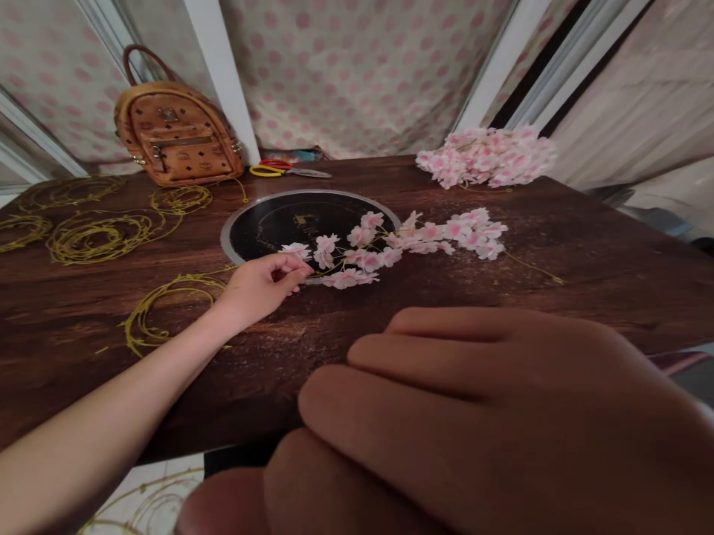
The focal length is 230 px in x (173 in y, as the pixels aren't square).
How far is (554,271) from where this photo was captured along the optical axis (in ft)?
1.279

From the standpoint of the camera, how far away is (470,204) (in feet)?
1.658

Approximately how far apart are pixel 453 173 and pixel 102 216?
2.257 ft

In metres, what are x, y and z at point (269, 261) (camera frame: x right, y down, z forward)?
(-0.099, -0.009, 0.250)

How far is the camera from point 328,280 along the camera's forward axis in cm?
29.5

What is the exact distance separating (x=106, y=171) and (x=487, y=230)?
95.4 cm

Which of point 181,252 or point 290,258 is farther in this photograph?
point 181,252

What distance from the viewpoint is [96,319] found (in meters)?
0.246

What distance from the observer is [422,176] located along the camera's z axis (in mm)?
576

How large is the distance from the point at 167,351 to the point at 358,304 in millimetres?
205

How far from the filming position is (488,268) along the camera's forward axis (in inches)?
14.86

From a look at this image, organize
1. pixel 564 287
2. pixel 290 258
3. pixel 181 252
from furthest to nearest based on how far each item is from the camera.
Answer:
pixel 564 287
pixel 181 252
pixel 290 258

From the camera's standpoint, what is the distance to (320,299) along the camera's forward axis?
11.90 inches

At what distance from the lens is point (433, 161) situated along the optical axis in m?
0.508

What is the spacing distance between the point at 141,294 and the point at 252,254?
16.4 centimetres

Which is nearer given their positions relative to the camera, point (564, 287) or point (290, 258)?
point (290, 258)

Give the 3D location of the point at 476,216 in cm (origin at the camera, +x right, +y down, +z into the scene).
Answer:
(18.5, -10.7, 39.8)

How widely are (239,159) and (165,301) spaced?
43.7cm

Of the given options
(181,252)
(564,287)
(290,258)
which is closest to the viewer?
(290,258)

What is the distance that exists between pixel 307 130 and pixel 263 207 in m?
0.419

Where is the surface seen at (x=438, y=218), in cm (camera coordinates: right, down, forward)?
(14.7, -12.2, 45.7)

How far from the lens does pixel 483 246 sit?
37.7cm
